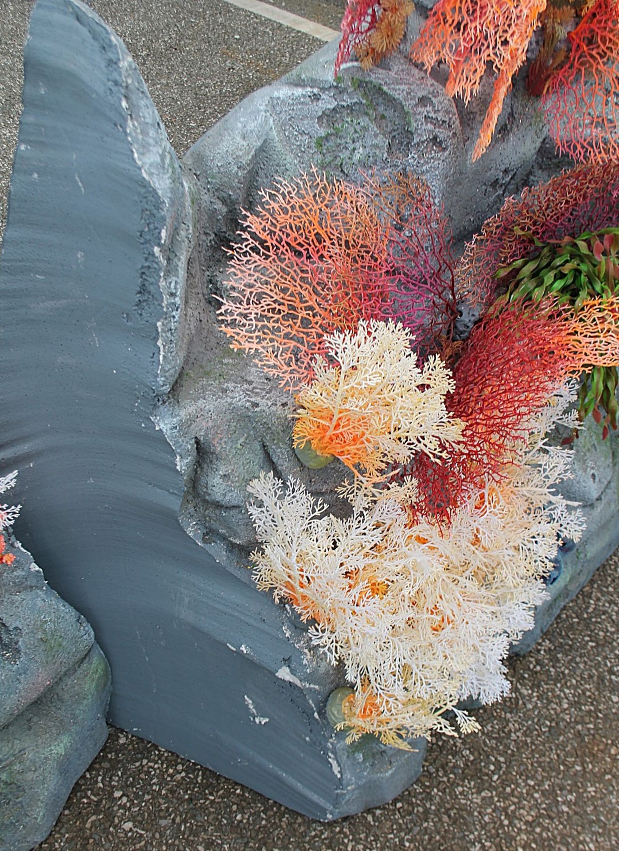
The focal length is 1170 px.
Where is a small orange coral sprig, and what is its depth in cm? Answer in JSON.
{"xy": [376, 401], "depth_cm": 116.7}
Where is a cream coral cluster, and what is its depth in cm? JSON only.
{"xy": [405, 567], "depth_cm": 128.3}
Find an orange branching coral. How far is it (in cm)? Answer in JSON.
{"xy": [336, 269], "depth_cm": 123.2}
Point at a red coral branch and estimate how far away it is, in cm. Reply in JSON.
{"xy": [494, 402], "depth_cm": 128.3}
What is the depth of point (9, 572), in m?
1.243
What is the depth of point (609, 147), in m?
1.397
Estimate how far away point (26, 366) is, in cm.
120.0
